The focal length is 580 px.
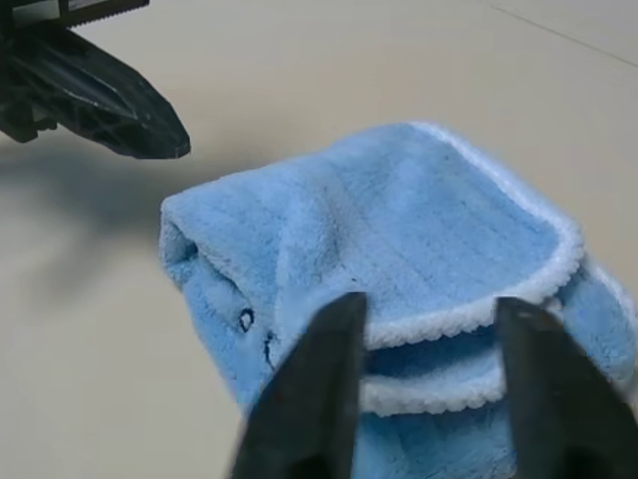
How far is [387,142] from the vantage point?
237 mm

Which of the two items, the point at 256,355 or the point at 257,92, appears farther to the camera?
the point at 257,92

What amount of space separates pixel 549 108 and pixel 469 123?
5.8cm

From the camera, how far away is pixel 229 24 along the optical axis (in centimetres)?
46.4

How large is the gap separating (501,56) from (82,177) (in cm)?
29.3

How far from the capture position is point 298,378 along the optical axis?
9.7cm

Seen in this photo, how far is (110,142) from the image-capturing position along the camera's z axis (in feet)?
0.763

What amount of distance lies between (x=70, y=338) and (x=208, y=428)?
0.072m

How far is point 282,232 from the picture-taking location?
196mm

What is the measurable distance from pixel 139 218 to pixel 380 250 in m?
0.139

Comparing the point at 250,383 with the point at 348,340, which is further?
the point at 250,383

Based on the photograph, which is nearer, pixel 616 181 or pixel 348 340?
pixel 348 340

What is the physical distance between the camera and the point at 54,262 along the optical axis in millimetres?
264

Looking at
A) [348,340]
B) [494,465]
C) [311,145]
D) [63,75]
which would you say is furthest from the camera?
[311,145]

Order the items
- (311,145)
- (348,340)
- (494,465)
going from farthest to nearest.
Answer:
(311,145) > (494,465) > (348,340)

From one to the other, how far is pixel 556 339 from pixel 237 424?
12.7 cm

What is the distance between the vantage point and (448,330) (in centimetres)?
16.5

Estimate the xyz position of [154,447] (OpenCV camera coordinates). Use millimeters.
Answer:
(-55, 69, 193)

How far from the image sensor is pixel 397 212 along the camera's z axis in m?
0.212

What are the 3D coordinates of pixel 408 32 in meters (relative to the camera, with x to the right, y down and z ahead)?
(0.069, -0.159, 0.445)

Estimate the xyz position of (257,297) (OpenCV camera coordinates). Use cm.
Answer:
(-1.9, 1.9, 18.7)

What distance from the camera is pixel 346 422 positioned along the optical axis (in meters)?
0.093

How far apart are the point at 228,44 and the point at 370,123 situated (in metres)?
0.152
